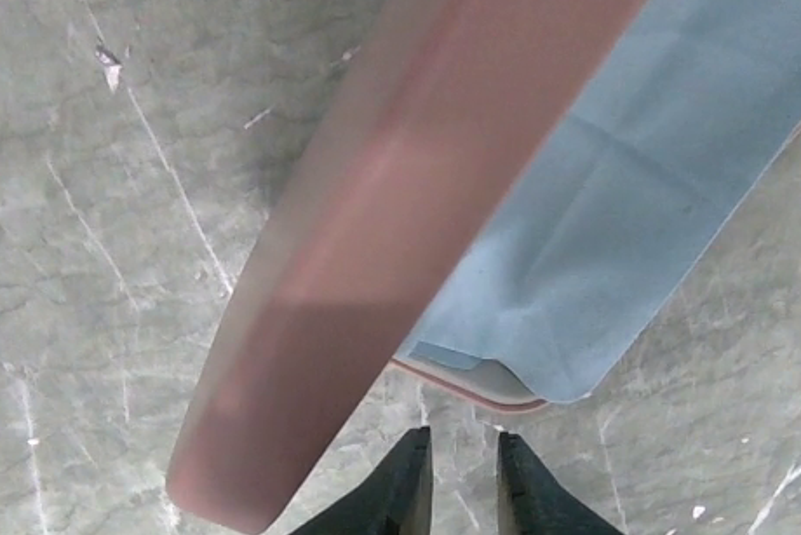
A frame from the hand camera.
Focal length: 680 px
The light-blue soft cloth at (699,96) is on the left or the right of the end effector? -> The answer is right.
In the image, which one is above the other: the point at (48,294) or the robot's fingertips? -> The point at (48,294) appears above the robot's fingertips in the image.
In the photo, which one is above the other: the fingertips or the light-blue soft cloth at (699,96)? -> The light-blue soft cloth at (699,96) appears above the fingertips in the photo.
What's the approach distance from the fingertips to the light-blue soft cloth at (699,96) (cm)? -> About 6.0 cm.
